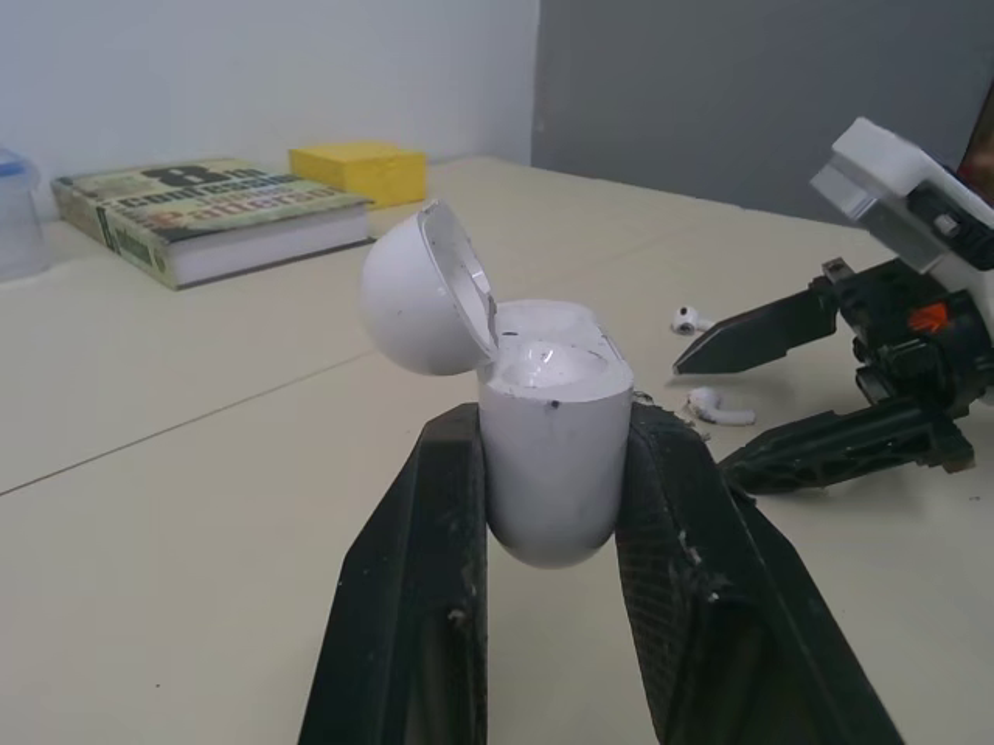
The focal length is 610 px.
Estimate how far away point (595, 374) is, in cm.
7.7
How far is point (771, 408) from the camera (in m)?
0.266
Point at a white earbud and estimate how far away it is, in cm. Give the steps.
Position in the image: (705, 399)
Edges: (690, 394), (744, 425)
Span in the image = √((744 - 690)² + (425 - 394)²) = 62 px
Physical span ≈ 2.5 cm
Distance = focal length · physical span / span in the image = 610 · 2.5 / 62 = 24.6 cm
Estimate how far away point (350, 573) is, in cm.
6.4
